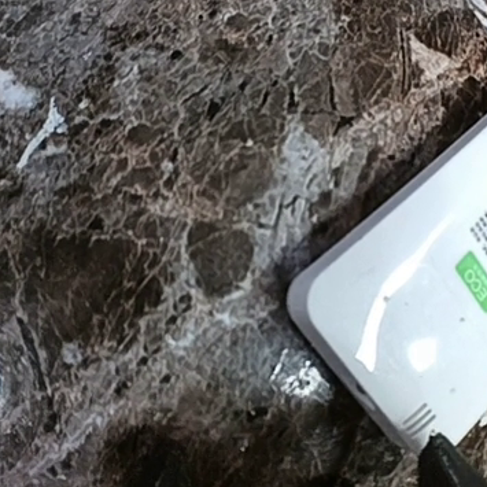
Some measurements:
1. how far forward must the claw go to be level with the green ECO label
2.8 cm
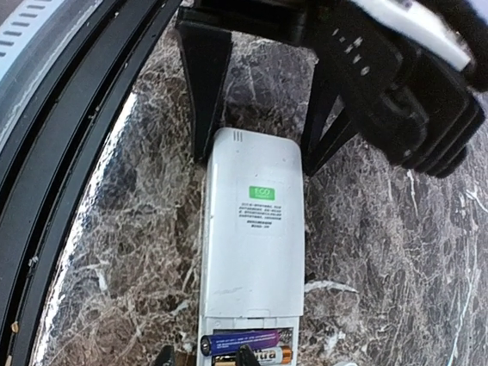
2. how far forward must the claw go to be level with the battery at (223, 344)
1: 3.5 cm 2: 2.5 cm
2
